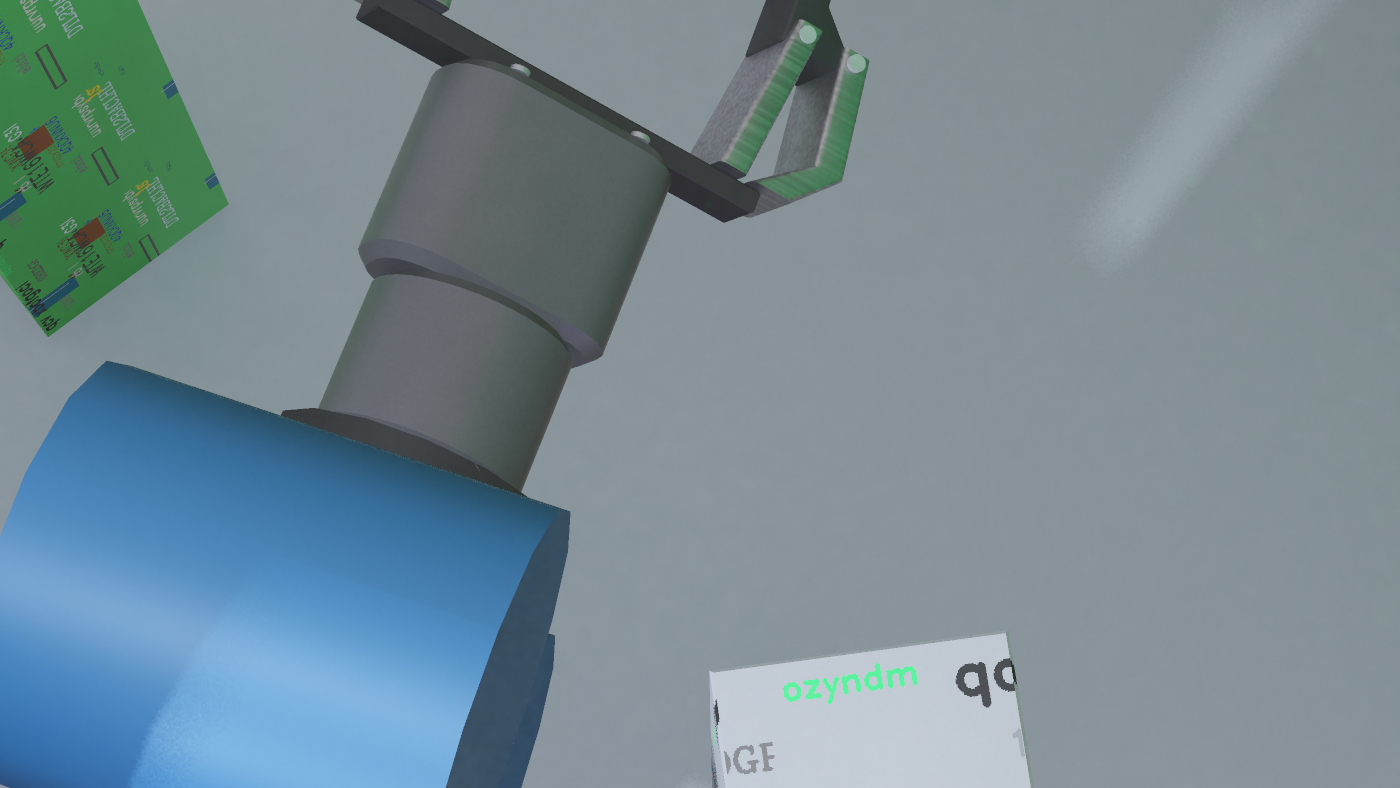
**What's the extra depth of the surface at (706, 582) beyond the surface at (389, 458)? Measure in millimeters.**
350 millimetres, approximately.

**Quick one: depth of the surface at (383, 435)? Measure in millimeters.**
I'd say 748 millimetres.

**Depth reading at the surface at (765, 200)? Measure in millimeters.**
I'd estimate 825 millimetres.

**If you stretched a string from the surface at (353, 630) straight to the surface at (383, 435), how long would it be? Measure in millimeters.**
Looks like 135 millimetres.

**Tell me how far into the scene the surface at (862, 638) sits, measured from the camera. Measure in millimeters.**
994 millimetres or so.

